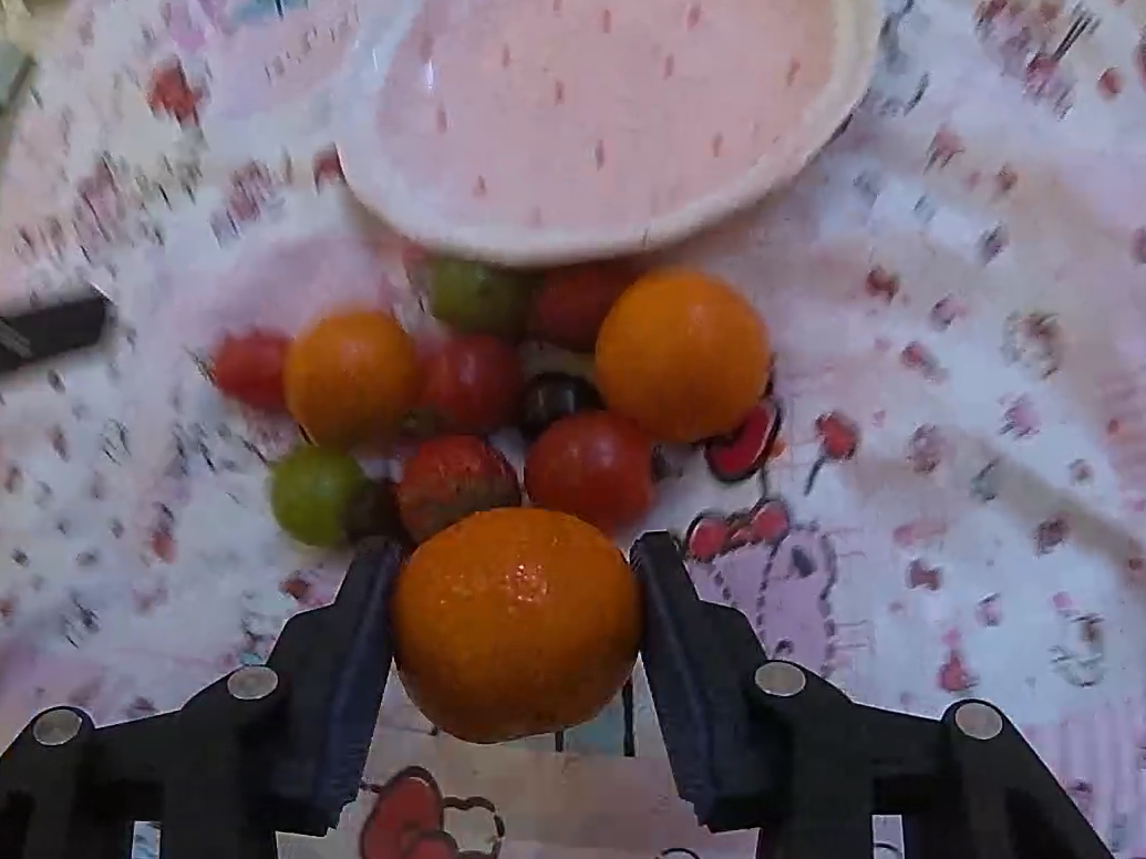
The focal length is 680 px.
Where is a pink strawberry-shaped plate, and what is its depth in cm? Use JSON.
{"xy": [620, 60], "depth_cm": 23.2}
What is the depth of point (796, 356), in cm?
17.2
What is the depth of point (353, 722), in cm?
7.7
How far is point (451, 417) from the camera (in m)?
0.192
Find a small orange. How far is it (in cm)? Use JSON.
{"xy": [516, 610], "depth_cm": 9.5}
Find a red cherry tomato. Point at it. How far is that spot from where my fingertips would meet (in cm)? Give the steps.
Where the fingertips would meet: pixel (521, 567), depth ≈ 12.9 cm
Red cherry tomato: pixel (589, 471), depth ≈ 16.2 cm
Ahead = object depth - fingertip depth = 16.2 - 12.9 = 3.3 cm
Right of the fingertips ≈ 1.7 cm
Down from the fingertips ≈ -1.5 cm
Distance = sqrt(ahead^2 + right^2 + down^2) = sqrt(3.3^2 + 1.7^2 + (-1.5)^2) = 4.0 cm
